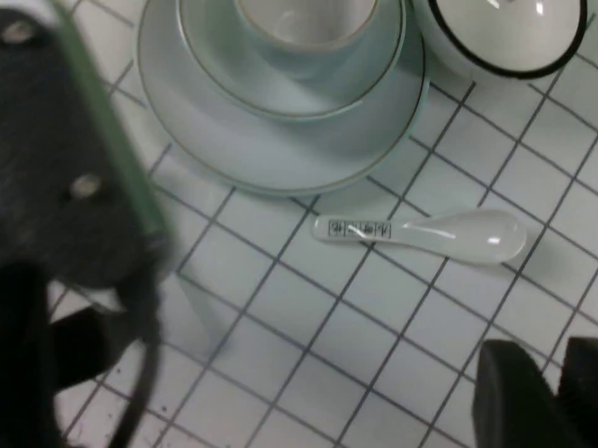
(1) How far away from the viewer does the surface at <443, 166> sit?
Solution: About 36.3 cm.
(2) How far back from the lens is the surface at <227, 297>?
Solution: About 34.5 cm.
(3) Is the surface at <216, 117> in excess of 60 cm from the lens?
Solution: No.
(4) Say the depth of the surface at <250, 272>.
Solution: About 34.8 cm.
(5) How far does the surface at <443, 166> sit from the surface at <553, 158>?
Solution: About 7.7 cm.
